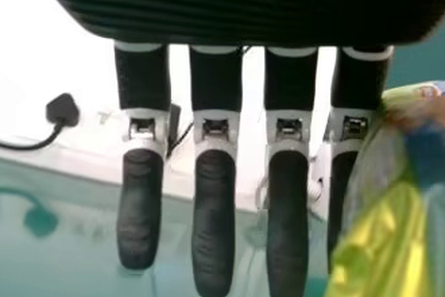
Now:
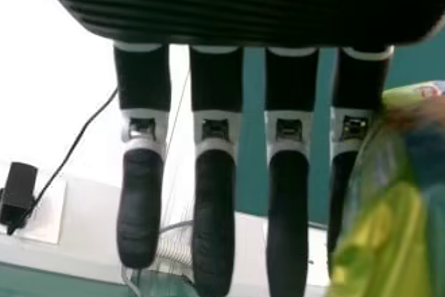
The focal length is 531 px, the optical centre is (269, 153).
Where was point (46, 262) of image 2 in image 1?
[185, 192]
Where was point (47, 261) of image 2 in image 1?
[186, 191]
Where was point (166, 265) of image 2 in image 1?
hidden
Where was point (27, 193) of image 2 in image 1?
[171, 130]
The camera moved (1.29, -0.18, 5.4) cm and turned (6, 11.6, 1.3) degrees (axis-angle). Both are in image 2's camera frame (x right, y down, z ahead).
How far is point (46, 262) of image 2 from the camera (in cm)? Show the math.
Match in image 1: (185, 192)
Lens distortion: too large to triangulate
Estimated depth: about 46.5 cm
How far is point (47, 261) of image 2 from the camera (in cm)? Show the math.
Match in image 1: (186, 191)
Lens distortion: too large to triangulate
Estimated depth: about 46.6 cm
